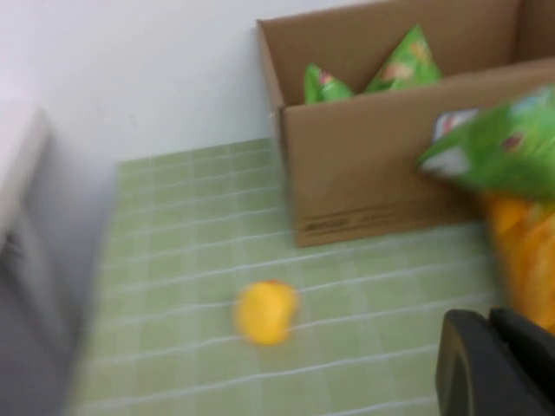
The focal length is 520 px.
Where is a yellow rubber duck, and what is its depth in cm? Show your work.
Position in the image: (269, 302)
Edges: (254, 342), (275, 281)
Size in pixels = sqrt((275 - 254)^2 + (342 - 281)^2) = 65 px
True size ≈ 5.1 cm
Distance = focal length * true size / size in pixels = 520 * 5.1 / 65 = 40.8 cm
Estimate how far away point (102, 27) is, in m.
0.572
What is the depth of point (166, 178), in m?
0.628
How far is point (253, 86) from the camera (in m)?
0.630
